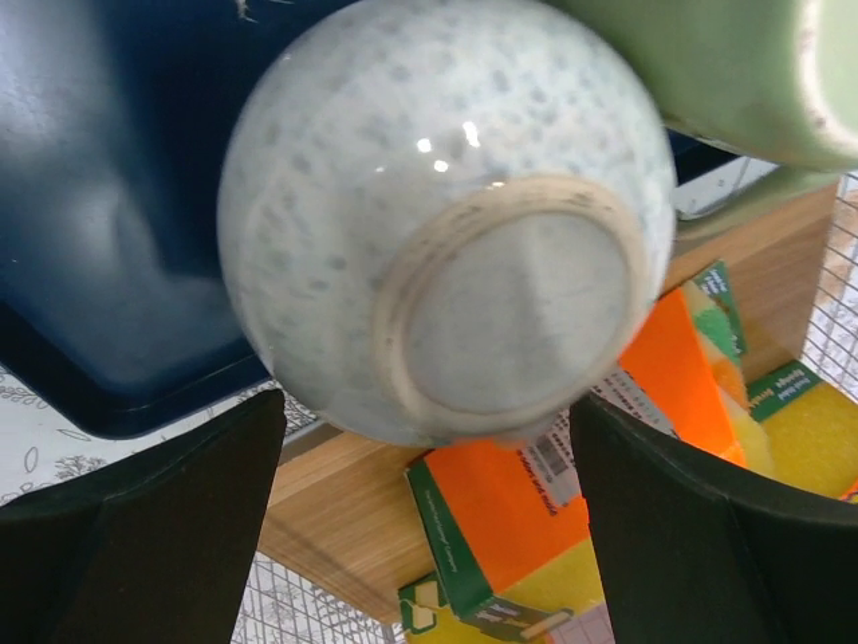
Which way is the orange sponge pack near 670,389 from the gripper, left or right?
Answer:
right
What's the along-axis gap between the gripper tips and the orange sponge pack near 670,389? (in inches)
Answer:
0.9
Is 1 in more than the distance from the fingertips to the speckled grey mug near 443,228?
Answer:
no
